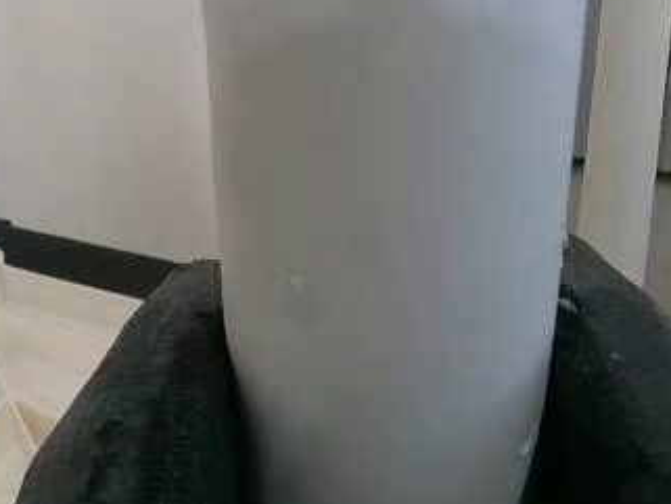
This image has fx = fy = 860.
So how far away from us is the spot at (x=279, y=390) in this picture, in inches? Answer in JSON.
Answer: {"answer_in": 2.8}
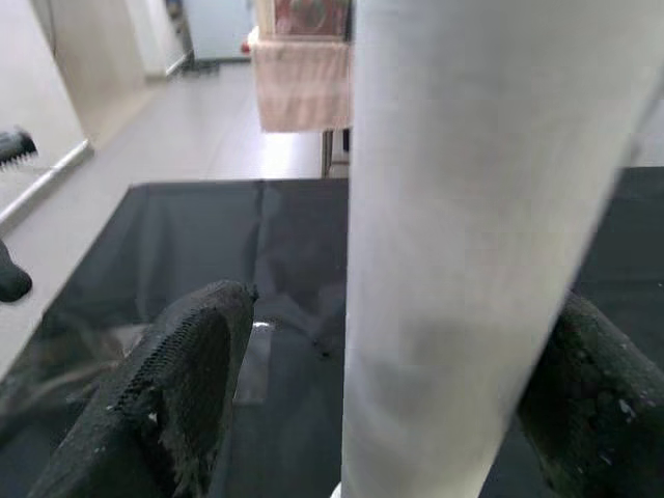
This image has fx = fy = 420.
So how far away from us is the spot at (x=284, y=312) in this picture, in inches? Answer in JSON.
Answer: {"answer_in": 12.5}
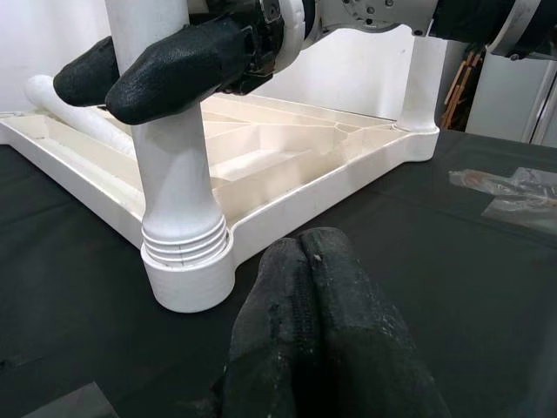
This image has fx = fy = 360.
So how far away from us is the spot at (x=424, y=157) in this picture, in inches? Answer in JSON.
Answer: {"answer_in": 16.8}
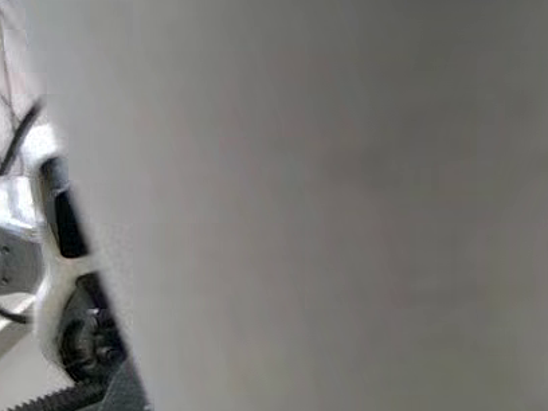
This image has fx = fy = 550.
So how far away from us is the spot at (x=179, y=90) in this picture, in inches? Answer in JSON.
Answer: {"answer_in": 1.7}
